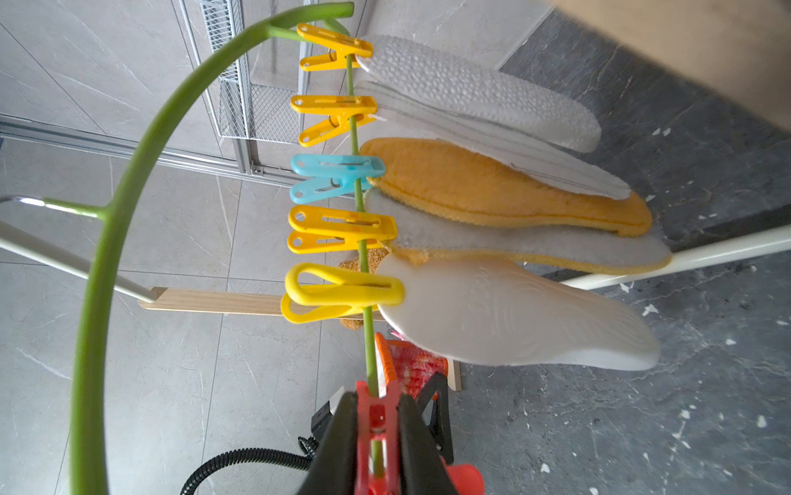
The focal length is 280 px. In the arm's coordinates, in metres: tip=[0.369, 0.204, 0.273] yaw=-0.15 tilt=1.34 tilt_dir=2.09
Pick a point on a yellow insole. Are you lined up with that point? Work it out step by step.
Yellow insole: pixel (457, 184)
Going straight down, the gripper lands at: (382, 406)
Gap right in the image ≈ -0.021 m (as if seen from straight overhead; perspective puts the point's pixel right of the landing spot)
Gap up in the image ≈ 0.114 m
Image right, in the arm's axes = (cos(yaw), sin(yaw)) = (cos(-0.15), sin(-0.15)) = (0.989, -0.149)
Image up, in the arm's axes = (-sin(yaw), cos(yaw)) = (0.149, 0.989)
Move = gap right × image right + gap up × image up = -0.021 × (0.989, -0.149) + 0.114 × (0.149, 0.989) = (-0.004, 0.116) m
New position = tip + move = (0.369, 0.204) + (-0.004, 0.116) = (0.365, 0.320) m
Length of the move = √((-0.004)² + 0.116²) = 0.116 m
Lined up (within 0.02 m)? 0.116 ≥ 0.02, so no
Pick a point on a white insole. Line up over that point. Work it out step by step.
White insole: pixel (432, 76)
Going straight down, the gripper lands at: (382, 406)
Gap right in the image ≈ -0.009 m (as if seen from straight overhead; perspective puts the point's pixel right of the landing spot)
Gap up in the image ≈ 0.183 m
Image right, in the arm's axes = (cos(yaw), sin(yaw)) = (cos(-0.15), sin(-0.15)) = (0.989, -0.149)
Image up, in the arm's axes = (-sin(yaw), cos(yaw)) = (0.149, 0.989)
Move = gap right × image right + gap up × image up = -0.009 × (0.989, -0.149) + 0.183 × (0.149, 0.989) = (0.018, 0.182) m
New position = tip + move = (0.369, 0.204) + (0.018, 0.182) = (0.387, 0.386) m
Length of the move = √(0.018² + 0.182²) = 0.183 m
Lined up before the move (within 0.02 m)? 0.183 ≥ 0.02, so no
